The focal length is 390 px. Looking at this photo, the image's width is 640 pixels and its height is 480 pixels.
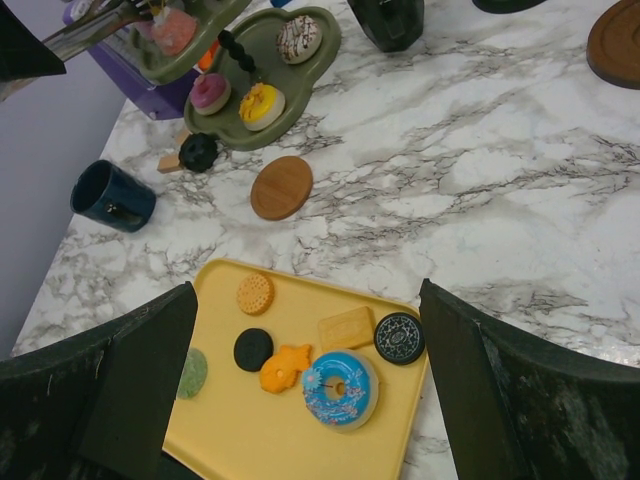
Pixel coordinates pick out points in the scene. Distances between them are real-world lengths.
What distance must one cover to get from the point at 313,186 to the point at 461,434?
1.301ft

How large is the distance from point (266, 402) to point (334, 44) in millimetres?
472

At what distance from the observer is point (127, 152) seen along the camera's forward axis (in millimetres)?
725

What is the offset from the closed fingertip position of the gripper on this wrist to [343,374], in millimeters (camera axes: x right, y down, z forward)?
(24, 96, 193)

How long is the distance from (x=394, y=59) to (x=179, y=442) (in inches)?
20.63

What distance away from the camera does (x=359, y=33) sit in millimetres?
548

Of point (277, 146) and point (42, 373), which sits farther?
point (277, 146)

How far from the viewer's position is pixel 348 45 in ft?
1.799

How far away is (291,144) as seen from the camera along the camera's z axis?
527 mm

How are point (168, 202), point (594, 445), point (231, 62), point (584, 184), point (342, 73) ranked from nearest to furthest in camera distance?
1. point (594, 445)
2. point (584, 184)
3. point (342, 73)
4. point (168, 202)
5. point (231, 62)

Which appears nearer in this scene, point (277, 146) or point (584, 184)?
point (584, 184)

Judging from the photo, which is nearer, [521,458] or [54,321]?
[521,458]

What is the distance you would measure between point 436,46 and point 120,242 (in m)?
0.544

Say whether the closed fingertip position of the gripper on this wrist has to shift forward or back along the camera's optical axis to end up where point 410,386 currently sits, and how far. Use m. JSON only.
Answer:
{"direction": "forward", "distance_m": 0.190}

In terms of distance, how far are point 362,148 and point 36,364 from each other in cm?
42.7

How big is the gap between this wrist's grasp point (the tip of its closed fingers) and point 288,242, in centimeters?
32.0

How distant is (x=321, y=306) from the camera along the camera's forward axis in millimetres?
411

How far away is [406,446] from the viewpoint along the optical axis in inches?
12.64

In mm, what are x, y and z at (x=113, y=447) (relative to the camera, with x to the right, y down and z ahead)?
(-49, 48, 91)

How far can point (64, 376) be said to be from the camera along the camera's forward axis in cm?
7.4

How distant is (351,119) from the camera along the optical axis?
1.619 feet

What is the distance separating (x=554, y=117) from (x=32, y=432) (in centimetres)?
43.7

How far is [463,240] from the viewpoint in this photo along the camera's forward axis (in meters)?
0.369

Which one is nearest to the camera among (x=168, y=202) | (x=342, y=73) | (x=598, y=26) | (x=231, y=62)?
(x=598, y=26)

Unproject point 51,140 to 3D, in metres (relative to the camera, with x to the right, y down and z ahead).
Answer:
(-0.512, -0.192, 0.732)

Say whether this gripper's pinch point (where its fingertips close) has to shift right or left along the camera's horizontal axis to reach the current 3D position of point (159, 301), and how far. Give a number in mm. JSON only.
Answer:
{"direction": "left", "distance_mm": 45}

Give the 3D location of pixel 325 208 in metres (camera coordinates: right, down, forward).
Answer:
(0.003, -0.039, 0.459)
